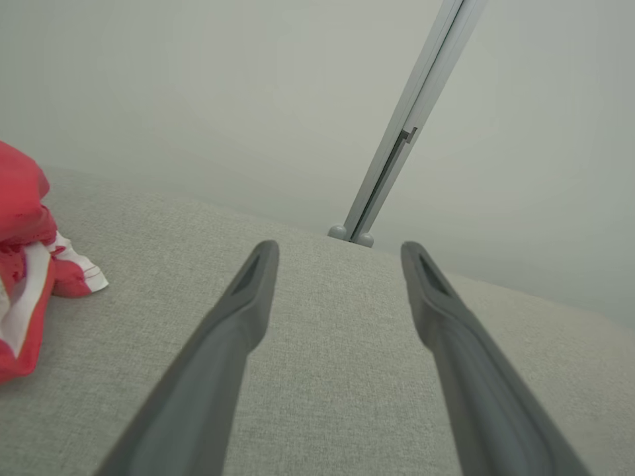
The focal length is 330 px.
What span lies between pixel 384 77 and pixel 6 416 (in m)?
0.620

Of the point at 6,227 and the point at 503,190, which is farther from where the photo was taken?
the point at 503,190

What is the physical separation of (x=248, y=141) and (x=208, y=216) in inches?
11.35

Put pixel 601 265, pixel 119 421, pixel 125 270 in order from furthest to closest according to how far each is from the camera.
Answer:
pixel 601 265
pixel 125 270
pixel 119 421

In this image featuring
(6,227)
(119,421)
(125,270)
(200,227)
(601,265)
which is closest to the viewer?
(6,227)

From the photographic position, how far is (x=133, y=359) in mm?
222

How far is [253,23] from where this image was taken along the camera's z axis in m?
0.530

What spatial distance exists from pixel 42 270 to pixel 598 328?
70.3 cm

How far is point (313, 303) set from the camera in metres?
0.314

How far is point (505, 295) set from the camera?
476 millimetres

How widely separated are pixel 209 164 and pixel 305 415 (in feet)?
1.828

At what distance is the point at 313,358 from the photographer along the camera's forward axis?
261 mm

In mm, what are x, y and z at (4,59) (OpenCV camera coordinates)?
(-532, -303, 561)

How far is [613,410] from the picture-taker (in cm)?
31.5

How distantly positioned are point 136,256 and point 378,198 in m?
0.515

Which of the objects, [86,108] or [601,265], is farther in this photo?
[601,265]

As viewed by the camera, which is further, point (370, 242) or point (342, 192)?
point (370, 242)

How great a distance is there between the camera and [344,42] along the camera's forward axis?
21.33 inches

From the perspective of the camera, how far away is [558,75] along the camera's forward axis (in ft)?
1.803

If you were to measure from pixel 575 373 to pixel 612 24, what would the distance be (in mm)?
608

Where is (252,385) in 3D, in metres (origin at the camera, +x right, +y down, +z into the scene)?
(-0.044, 0.101, 0.229)

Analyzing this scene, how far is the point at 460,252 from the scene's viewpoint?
0.778 meters

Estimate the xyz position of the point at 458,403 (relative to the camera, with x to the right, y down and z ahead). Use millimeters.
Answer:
(28, 33, 63)
